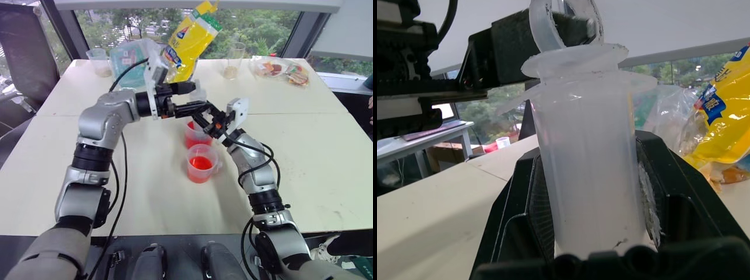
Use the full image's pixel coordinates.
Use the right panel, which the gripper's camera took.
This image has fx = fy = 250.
From where this photo was taken, how far away is the syringe at (585, 165)? (Unit: millimeters) Tell me briefly.
Estimated at 74 mm.

How far back from the lens is the spot at pixel (553, 117)? (Unit: millimeters) Tell me briefly.
74 mm or so.

I need to know which of the spot at pixel (586, 1) and the spot at pixel (407, 127) is farther from the camera. Tell me briefly.
The farther one is the spot at pixel (407, 127).

How far from the camera would you say the spot at pixel (553, 109) is? (Unit: millimeters) Tell me briefly.
It's roughly 73 mm from the lens.

Nearer to camera: the spot at pixel (566, 125), or the spot at pixel (388, 133)? Tell me briefly.
The spot at pixel (566, 125) is the nearer one.

What distance separates the spot at pixel (409, 105) from the camera? (Unit: millimeters) Tell me briefly.
102 mm or so.

